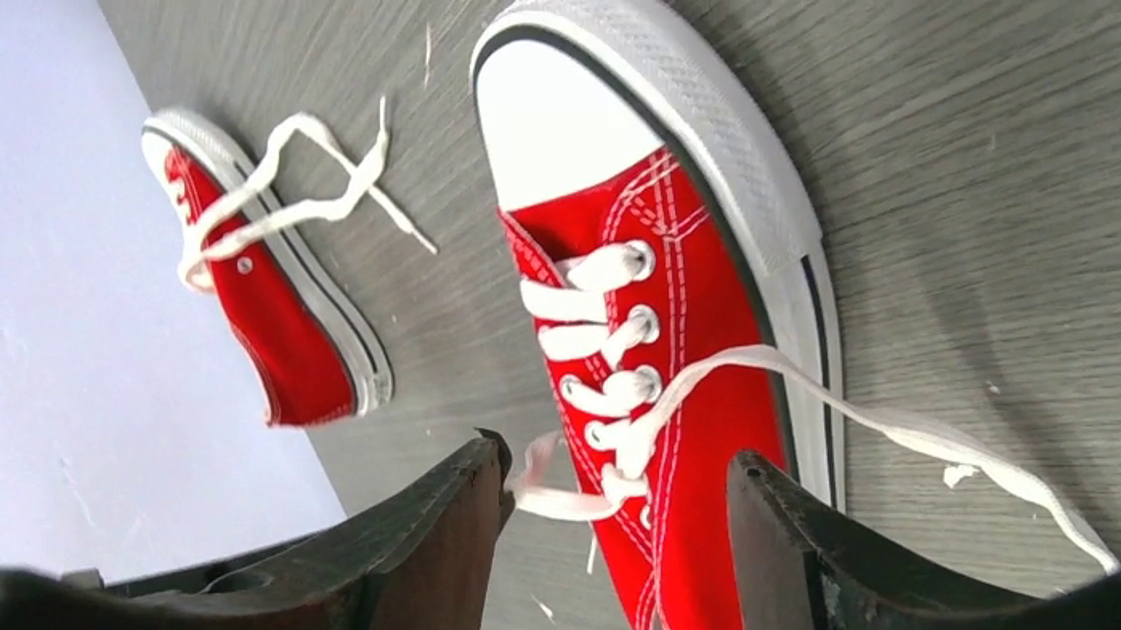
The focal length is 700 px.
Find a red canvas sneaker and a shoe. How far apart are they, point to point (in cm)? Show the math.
Red canvas sneaker: pixel (661, 223), depth ~ 16.5 cm
Shoe: pixel (249, 263), depth ~ 40.4 cm
Offset across the image ~ 23.1 cm
Depth offset = 40.4 - 16.5 = 23.9 cm
Straight-line distance = sqrt(offset across the image**2 + depth offset**2) = sqrt(23.1**2 + 23.9**2) = 33.2 cm
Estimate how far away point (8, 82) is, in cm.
56.3
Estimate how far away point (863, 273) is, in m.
0.176
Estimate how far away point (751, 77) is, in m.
0.177
